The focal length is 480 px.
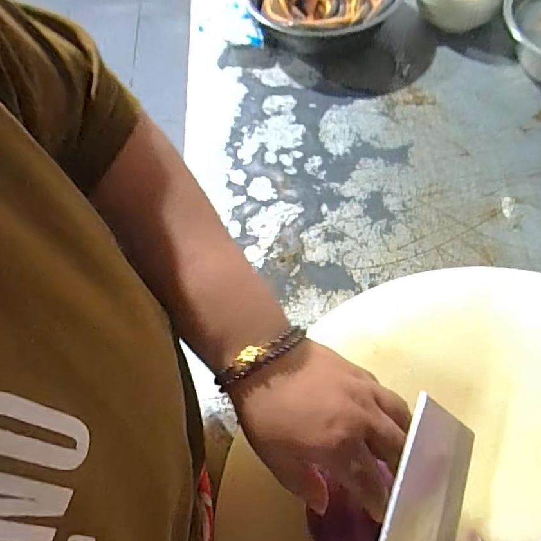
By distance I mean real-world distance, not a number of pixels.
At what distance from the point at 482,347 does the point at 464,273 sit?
71 mm

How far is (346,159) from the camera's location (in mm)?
558

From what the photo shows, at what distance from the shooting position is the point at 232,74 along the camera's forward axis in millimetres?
663

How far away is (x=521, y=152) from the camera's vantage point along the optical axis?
535mm

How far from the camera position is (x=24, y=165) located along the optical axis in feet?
0.644

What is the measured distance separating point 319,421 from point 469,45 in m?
0.584

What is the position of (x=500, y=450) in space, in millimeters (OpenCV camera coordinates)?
(179, 140, 343)

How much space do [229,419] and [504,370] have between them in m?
0.237

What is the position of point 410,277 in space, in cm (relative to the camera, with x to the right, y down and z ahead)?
(12.7, 0.8, 41.7)

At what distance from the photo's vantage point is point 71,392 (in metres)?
0.173

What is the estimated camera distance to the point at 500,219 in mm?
492

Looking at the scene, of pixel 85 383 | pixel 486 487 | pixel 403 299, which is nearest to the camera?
pixel 85 383

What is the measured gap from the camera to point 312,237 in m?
0.508

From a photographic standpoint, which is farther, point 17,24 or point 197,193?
point 197,193

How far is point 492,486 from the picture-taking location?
1.091 ft

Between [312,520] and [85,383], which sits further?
[312,520]

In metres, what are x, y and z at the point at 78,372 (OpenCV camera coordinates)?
(-0.070, 0.038, 0.179)

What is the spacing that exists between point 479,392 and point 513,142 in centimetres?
32.9

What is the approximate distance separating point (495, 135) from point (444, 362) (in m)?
0.321

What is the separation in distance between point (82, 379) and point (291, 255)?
13.25 inches

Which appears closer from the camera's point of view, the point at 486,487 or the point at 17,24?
the point at 17,24

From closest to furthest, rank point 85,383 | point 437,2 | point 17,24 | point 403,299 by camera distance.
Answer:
point 85,383, point 17,24, point 403,299, point 437,2

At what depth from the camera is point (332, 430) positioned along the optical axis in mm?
254
